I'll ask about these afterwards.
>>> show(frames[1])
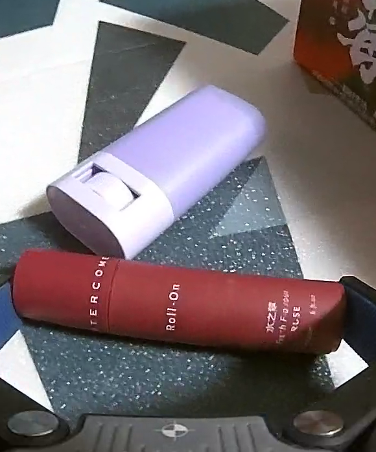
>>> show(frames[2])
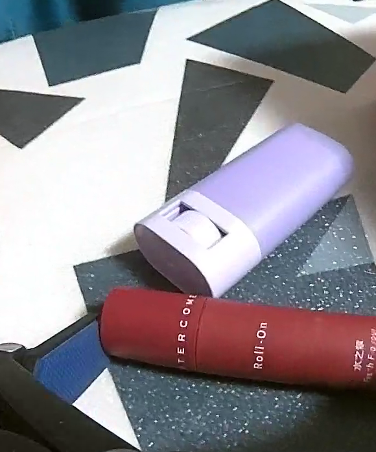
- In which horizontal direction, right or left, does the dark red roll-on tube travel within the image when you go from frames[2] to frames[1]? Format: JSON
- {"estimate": "left"}
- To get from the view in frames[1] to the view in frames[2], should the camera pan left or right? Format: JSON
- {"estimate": "left"}
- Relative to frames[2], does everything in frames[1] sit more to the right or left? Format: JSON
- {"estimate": "left"}
